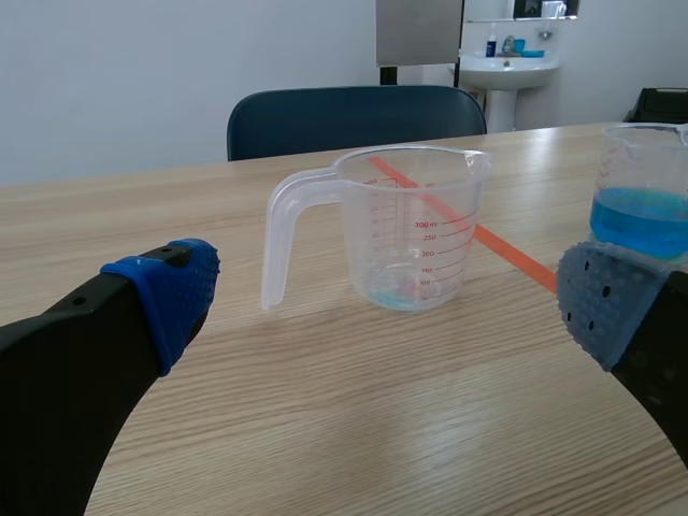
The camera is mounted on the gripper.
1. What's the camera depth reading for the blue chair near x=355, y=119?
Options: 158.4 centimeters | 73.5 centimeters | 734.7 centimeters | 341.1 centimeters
73.5 centimeters
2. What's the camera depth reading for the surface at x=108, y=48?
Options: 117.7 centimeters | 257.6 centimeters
117.7 centimeters
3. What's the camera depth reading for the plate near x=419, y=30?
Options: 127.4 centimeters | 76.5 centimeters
127.4 centimeters
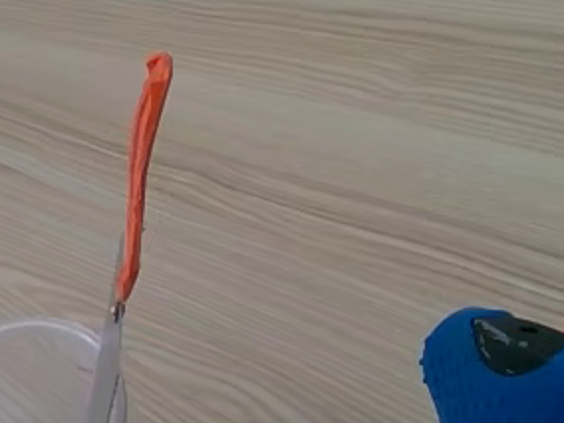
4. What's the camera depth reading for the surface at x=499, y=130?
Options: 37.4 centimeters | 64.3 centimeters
37.4 centimeters
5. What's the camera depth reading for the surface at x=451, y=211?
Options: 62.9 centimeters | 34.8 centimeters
34.8 centimeters
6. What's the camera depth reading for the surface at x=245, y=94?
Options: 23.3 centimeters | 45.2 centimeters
45.2 centimeters
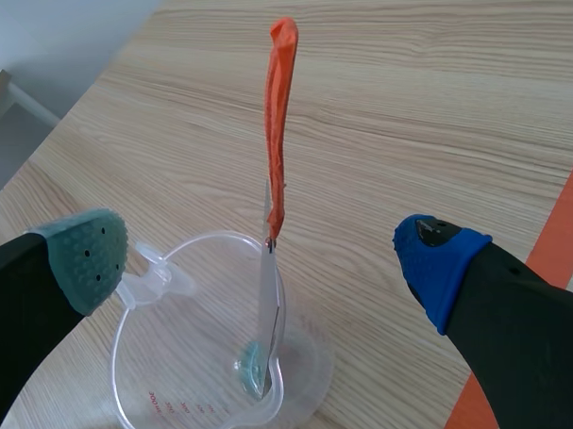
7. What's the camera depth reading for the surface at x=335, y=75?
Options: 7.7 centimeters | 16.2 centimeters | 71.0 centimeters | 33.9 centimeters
33.9 centimeters
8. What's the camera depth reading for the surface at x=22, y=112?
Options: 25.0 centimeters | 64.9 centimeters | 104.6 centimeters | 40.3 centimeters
104.6 centimeters
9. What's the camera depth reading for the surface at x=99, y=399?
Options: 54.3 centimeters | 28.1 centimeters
28.1 centimeters
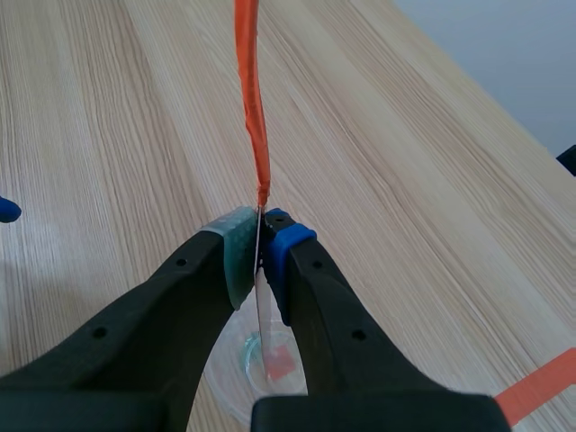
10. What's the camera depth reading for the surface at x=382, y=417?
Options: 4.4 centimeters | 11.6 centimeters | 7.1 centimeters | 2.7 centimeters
4.4 centimeters
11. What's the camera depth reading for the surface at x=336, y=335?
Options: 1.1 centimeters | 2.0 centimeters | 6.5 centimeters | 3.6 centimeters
6.5 centimeters
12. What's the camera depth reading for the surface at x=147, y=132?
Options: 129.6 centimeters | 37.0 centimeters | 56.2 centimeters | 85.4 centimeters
37.0 centimeters
